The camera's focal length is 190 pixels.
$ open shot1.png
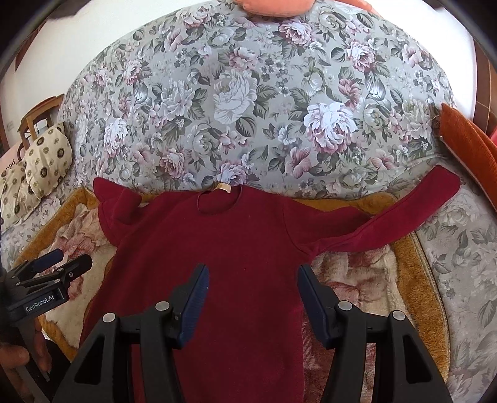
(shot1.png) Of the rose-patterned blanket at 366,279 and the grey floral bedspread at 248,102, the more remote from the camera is the grey floral bedspread.
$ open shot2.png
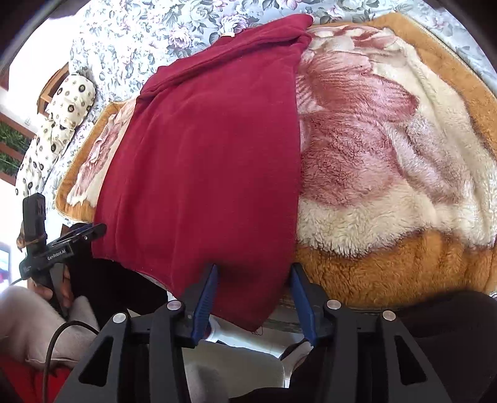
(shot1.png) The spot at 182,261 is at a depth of 30.0 cm.
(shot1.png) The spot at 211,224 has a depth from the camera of 36.6 cm.
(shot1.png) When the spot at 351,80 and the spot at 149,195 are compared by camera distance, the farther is the spot at 149,195.
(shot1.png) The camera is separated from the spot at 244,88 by 36.0 cm.
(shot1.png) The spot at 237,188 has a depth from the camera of 43.6 cm.
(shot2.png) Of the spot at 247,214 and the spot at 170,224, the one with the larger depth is the spot at 170,224.
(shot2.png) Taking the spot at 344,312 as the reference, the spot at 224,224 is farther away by 6.0 cm.
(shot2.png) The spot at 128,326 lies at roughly 6.1 cm from the camera.
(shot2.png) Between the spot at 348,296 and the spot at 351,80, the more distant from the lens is the spot at 351,80.
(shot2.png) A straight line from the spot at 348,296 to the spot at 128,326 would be 11.9 cm long.
